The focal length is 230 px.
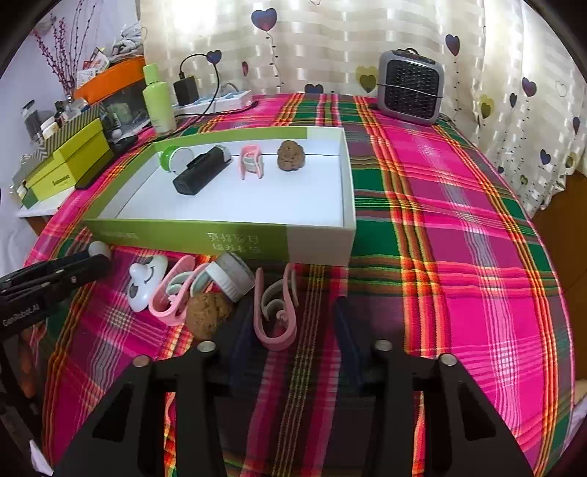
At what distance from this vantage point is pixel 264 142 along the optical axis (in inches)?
8.89

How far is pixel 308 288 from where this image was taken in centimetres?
13.4

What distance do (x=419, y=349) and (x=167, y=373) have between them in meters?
0.123

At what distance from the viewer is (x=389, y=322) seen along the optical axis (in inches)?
4.57

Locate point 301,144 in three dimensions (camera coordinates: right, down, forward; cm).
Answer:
(1.1, -10.8, 22.3)

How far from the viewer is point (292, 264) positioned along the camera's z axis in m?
0.143

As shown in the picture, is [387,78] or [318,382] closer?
[318,382]

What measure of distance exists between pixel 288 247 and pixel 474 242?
0.158 m

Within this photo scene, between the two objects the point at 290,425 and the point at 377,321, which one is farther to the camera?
the point at 377,321

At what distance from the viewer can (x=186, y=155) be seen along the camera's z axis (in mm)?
217

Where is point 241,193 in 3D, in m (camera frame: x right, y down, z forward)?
(-0.045, -0.047, 0.196)

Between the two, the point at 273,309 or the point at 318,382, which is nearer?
the point at 318,382

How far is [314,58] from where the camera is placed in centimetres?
39.2

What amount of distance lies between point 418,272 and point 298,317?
0.085 m

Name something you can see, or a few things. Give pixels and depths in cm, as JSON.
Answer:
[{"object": "white ribbed bottle cap", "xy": [231, 277], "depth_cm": 11.5}, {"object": "pink plastic clothes clip", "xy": [275, 308], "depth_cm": 12.3}, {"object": "brown wrinkled walnut", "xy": [207, 314], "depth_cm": 10.5}]

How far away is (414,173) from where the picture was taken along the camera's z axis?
0.208 meters

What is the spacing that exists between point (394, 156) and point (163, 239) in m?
0.251

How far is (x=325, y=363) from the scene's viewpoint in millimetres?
106
